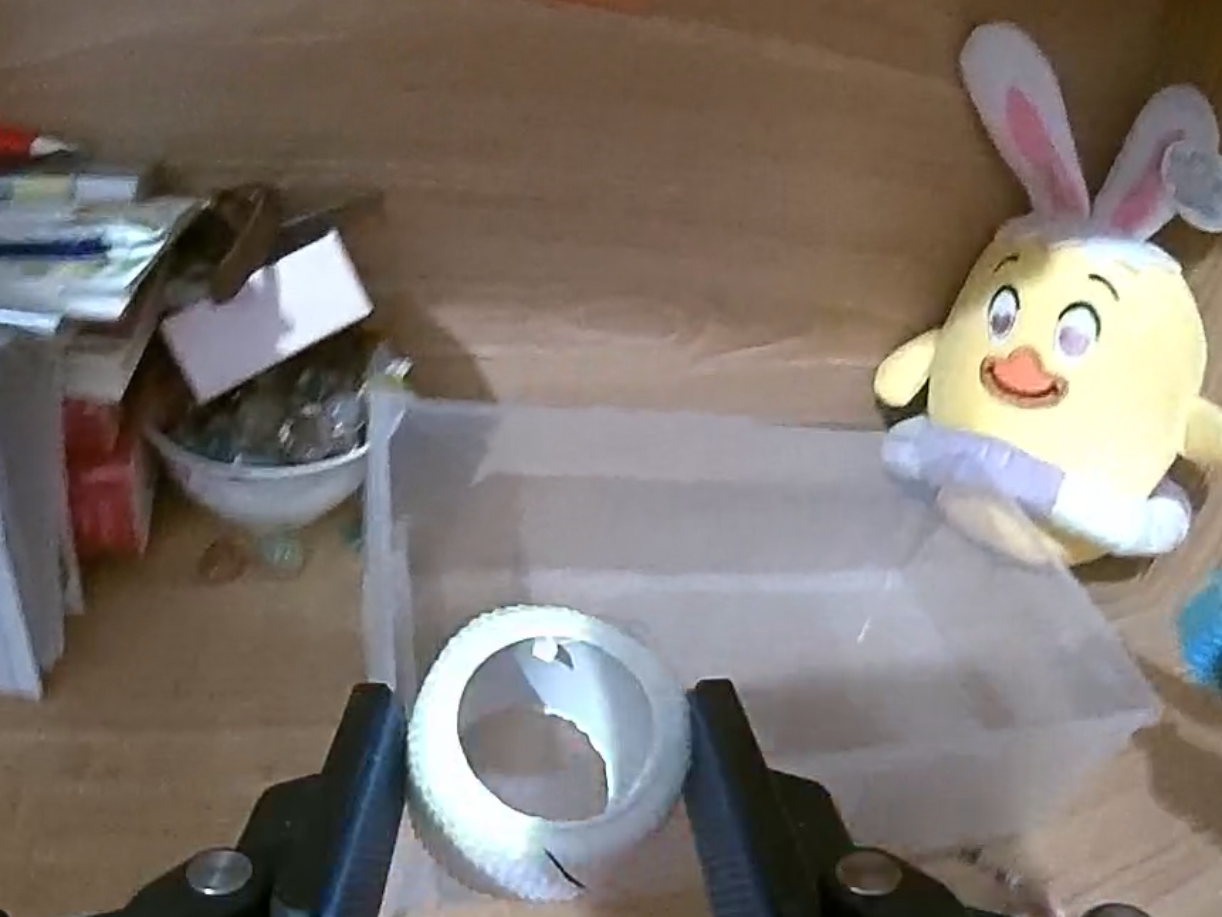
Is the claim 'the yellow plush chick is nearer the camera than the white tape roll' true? no
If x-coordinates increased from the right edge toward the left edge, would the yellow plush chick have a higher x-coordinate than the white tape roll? no
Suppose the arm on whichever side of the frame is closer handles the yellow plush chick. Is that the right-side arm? yes
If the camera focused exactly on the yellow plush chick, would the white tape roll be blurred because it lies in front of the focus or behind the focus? in front of the focus
